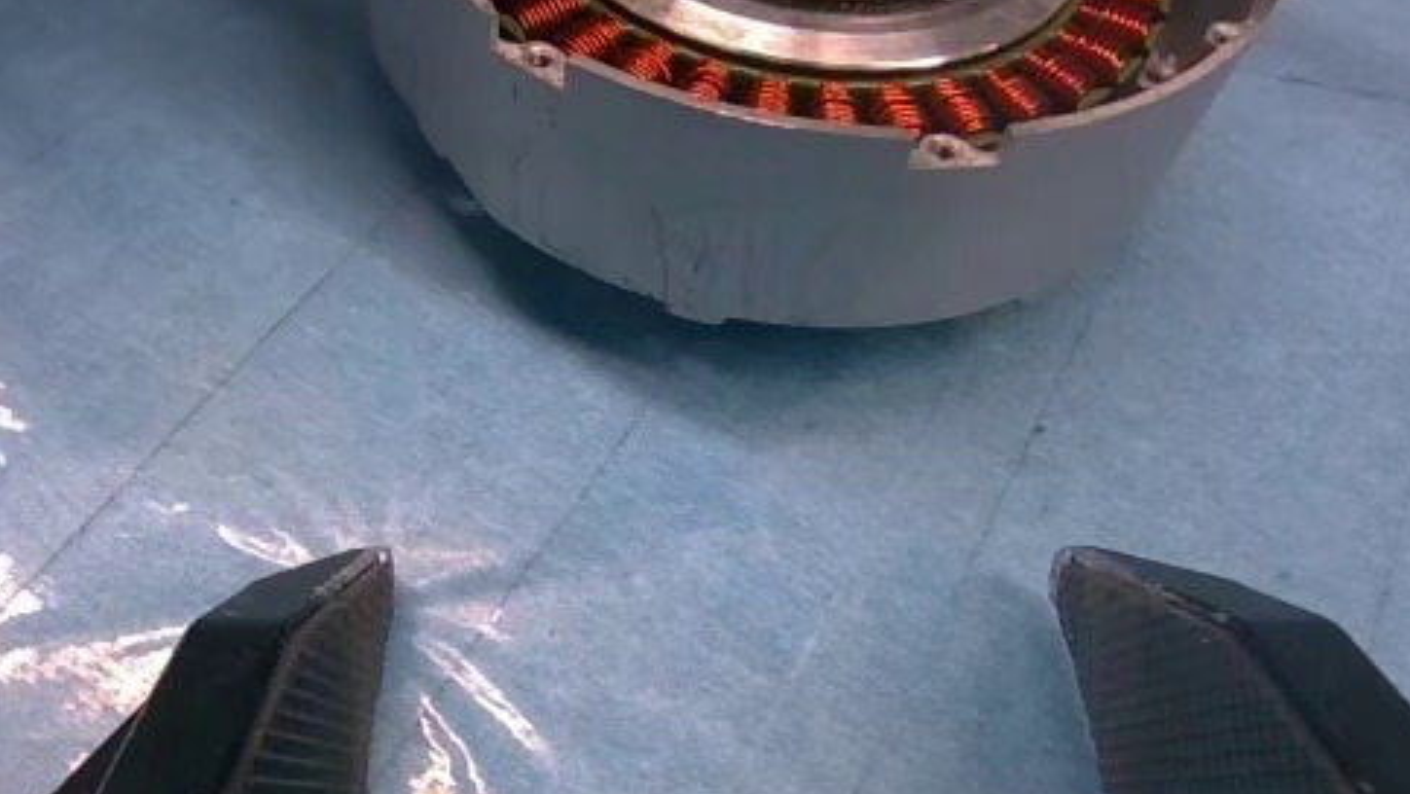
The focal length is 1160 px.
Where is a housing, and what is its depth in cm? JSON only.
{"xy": [839, 132], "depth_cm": 9.8}
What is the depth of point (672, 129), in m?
0.10
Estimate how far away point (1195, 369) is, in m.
0.13
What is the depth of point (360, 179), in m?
0.14
